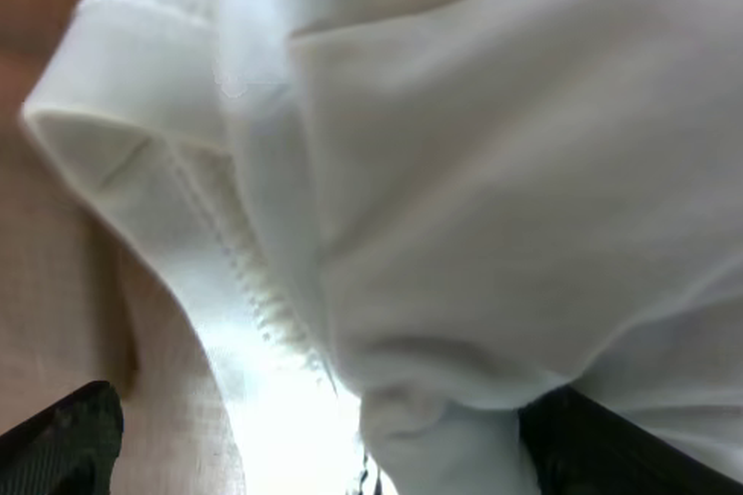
How far vertically does the cloth at (449, 154) sit from the gripper's forward line, in the gripper's own frame? Reply in plain English.
Offset is 4.7 cm up.

how far left or right do the fingers have to go to be in line with the cloth at (449, 154)
Reply in plain English.
2.2 cm to the right.

The cloth at (449, 154): how far in front of the fingers, along the direction the hand points? Reply in plain English.
Roughly 0.8 cm ahead of the tips.

